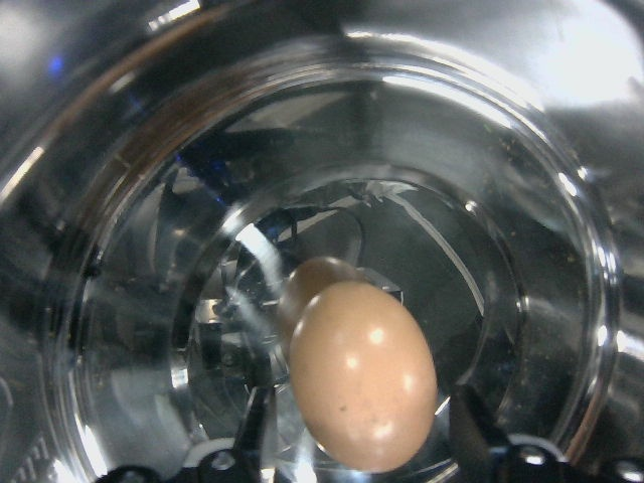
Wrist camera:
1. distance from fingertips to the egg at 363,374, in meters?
The separation between the fingertips and the egg at 363,374 measures 0.036 meters.
